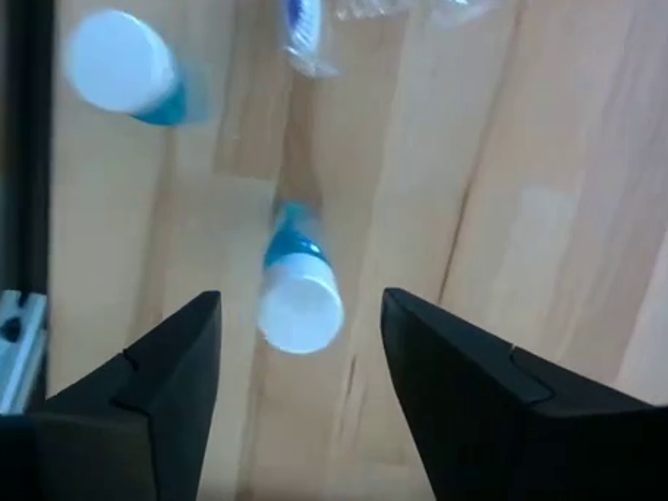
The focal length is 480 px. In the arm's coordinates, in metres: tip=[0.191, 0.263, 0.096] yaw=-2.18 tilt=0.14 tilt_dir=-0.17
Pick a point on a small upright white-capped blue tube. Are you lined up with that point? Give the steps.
Small upright white-capped blue tube: at (299, 299)
Going straight down, the gripper lands at: (308, 292)
Gap right in the picture ≈ -0.002 m
Gap up in the picture ≈ -0.002 m
Picture right, in the arm's axes = (cos(yaw), sin(yaw)) = (cos(-2.18), sin(-2.18)) = (-0.572, -0.820)
Picture up, in the arm's axes = (-sin(yaw), cos(yaw)) = (0.820, -0.572)
Move = gap right · picture right + gap up · picture up = -0.002 · (-0.572, -0.820) + (-0.002) · (0.820, -0.572) = (0.000, 0.003) m
Target = tip + move = (0.191, 0.263) + (0.000, 0.003) = (0.191, 0.266) m
Length of the move = √(0.000² + 0.003²) = 0.003 m
Lined up (within 0.02 m)? 0.003 < 0.02, so yes
